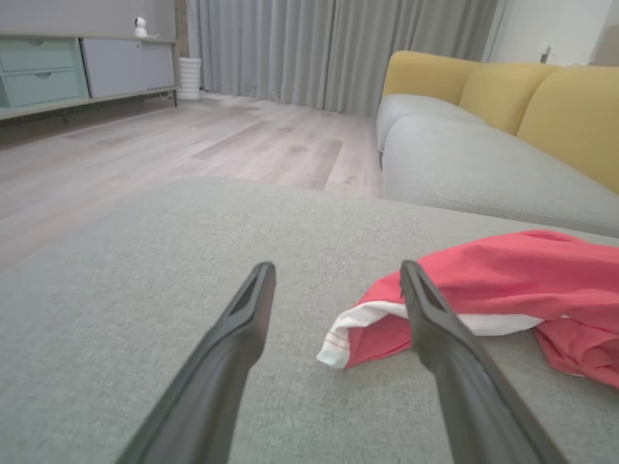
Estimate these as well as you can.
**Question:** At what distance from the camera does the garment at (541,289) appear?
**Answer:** Maybe 205 millimeters.

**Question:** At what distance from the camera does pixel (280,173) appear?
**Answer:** Maybe 1624 millimeters.

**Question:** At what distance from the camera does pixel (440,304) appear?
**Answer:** Maybe 83 millimeters.

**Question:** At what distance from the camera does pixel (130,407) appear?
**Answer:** Maybe 178 millimeters.

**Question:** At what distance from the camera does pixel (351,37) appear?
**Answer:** Maybe 3304 millimeters.

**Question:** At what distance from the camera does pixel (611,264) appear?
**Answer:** Maybe 192 millimeters.

